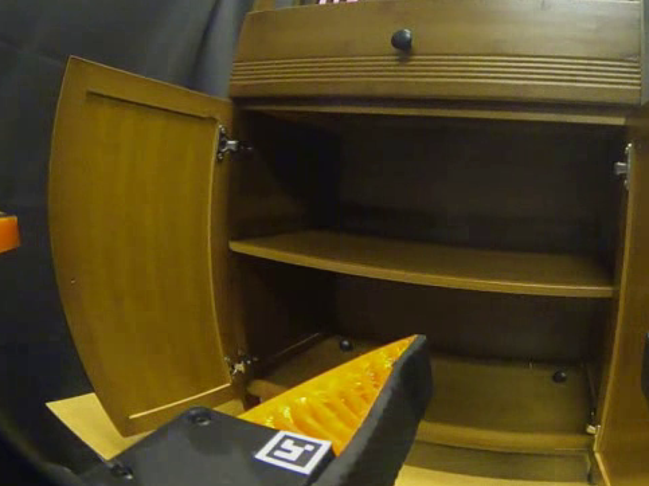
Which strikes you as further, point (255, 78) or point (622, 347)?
point (255, 78)

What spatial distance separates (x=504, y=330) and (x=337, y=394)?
86.9 cm

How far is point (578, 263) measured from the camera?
550 millimetres

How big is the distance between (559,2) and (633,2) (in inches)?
3.61

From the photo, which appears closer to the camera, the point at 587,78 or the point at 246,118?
the point at 587,78

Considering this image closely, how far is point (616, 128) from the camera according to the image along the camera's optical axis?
372mm

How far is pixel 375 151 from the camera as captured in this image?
2.968 feet

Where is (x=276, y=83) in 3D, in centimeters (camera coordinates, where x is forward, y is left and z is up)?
(55.3, 7.9, 22.9)

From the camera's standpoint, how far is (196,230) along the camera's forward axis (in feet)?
1.94

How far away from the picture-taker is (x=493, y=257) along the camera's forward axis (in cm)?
60.8

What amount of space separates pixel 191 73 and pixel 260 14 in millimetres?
741

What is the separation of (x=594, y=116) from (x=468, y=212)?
49.7cm

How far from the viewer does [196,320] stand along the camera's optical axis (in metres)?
0.60

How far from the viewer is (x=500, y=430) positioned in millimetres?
550

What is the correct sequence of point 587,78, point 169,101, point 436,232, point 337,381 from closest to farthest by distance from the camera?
point 337,381 < point 587,78 < point 169,101 < point 436,232

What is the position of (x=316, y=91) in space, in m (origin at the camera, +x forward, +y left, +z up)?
(0.524, 0.020, 0.209)

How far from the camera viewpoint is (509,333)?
0.88 metres

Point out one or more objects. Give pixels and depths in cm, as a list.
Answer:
- small black knob (399, 40): 44.2 cm
